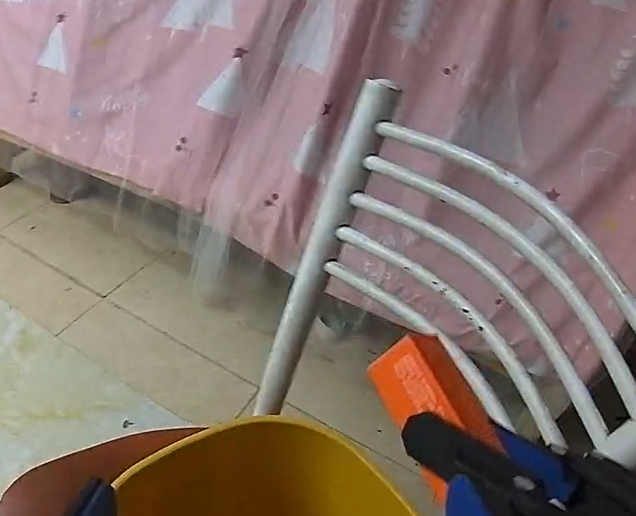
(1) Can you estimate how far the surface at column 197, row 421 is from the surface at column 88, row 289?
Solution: Approximately 52.4 cm
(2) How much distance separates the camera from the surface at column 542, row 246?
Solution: Approximately 104.6 cm
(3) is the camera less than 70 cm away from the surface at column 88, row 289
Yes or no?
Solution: No
